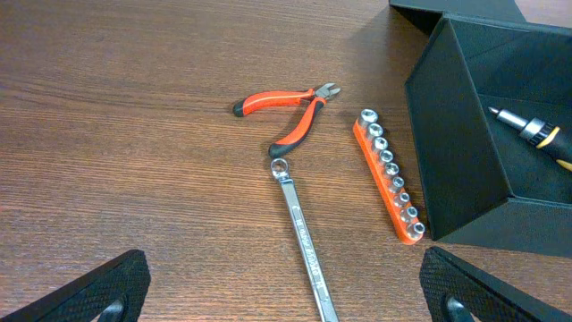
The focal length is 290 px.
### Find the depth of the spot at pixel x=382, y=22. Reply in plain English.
The distance between the camera and the spot at pixel x=382, y=22 comes out to 38.9 cm.

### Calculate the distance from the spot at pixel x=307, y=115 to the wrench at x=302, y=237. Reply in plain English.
As the crow flies, the spot at pixel x=307, y=115 to the wrench at x=302, y=237 is 11.5 cm.

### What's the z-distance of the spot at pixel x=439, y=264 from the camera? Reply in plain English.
The estimated depth of the spot at pixel x=439, y=264 from the camera is 8.5 cm.

